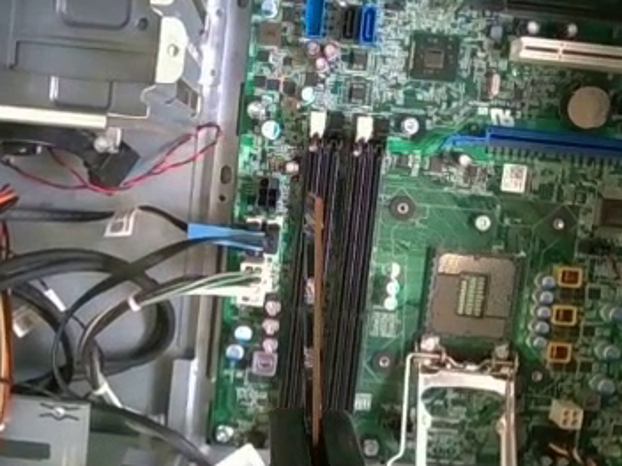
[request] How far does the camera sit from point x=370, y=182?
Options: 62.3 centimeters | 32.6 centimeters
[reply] 32.6 centimeters
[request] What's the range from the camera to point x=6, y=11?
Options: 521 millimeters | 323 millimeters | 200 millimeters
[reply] 323 millimeters
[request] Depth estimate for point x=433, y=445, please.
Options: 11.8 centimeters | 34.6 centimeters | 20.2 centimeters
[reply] 34.6 centimeters
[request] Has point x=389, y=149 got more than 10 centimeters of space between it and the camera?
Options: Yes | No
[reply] Yes
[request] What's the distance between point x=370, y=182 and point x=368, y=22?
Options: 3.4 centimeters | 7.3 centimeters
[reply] 7.3 centimeters
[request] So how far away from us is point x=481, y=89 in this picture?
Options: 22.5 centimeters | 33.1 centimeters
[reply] 33.1 centimeters
